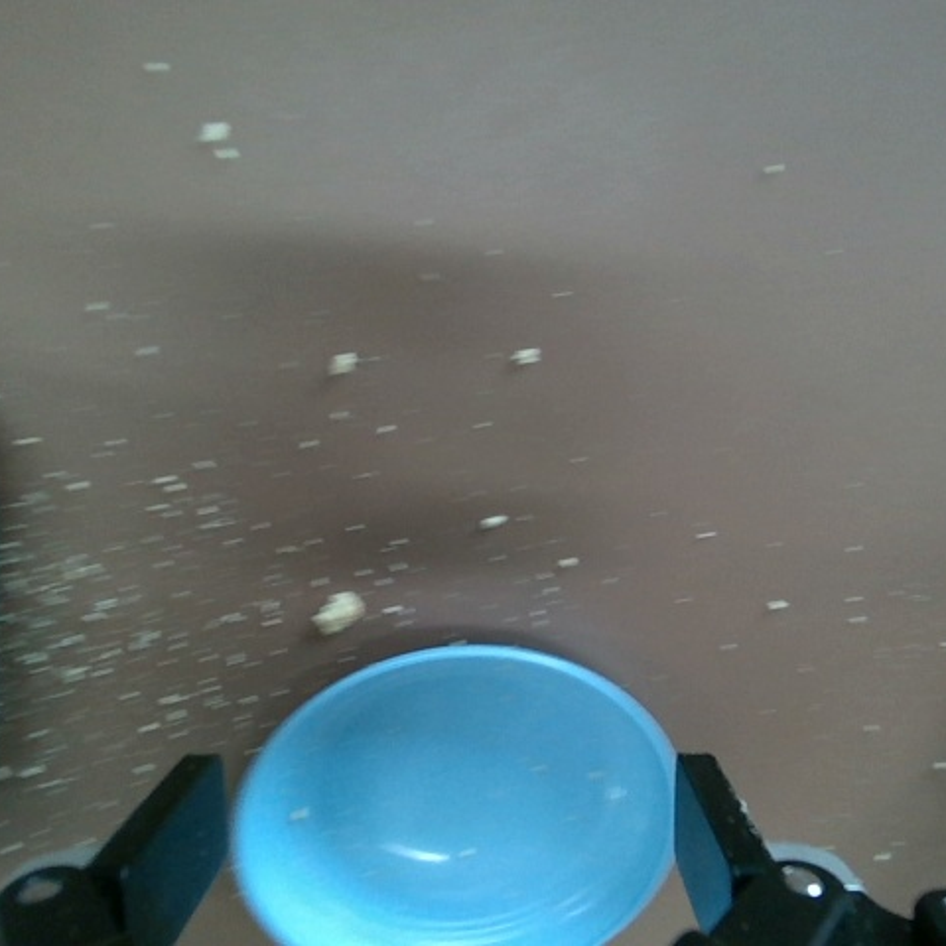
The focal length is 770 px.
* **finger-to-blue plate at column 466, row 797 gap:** 210 millimeters
